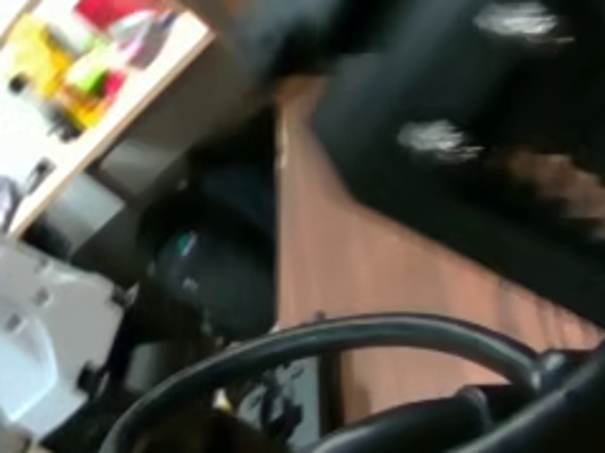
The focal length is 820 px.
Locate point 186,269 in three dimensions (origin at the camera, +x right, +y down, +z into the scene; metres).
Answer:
(-0.323, 0.120, 2.236)

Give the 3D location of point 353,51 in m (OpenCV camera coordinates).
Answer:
(0.007, -0.026, 0.128)

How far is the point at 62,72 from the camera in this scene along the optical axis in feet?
7.409

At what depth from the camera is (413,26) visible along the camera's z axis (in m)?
0.115

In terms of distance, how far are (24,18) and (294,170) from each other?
186.8 cm

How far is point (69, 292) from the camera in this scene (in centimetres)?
35.2

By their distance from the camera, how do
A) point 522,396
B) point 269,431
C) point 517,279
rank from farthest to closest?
1. point 269,431
2. point 517,279
3. point 522,396

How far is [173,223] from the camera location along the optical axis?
240.1 cm

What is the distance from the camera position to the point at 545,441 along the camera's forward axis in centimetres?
9.1

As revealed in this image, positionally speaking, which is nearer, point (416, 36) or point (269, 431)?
point (416, 36)

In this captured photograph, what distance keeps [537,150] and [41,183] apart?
2277 millimetres

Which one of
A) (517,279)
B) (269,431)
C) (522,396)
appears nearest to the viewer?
(522,396)

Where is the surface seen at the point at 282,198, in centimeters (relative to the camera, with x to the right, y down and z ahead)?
(-2.0, -2.5, 75.9)

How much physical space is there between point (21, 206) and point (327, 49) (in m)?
2.305

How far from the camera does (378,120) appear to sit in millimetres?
123

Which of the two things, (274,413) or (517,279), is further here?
(274,413)

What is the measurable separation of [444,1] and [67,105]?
7.300 feet

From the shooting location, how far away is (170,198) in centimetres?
248.0

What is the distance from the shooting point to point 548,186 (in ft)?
0.380

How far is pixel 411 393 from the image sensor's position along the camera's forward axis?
1.508ft

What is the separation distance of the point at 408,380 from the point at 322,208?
0.238 metres

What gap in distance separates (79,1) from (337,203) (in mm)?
1874
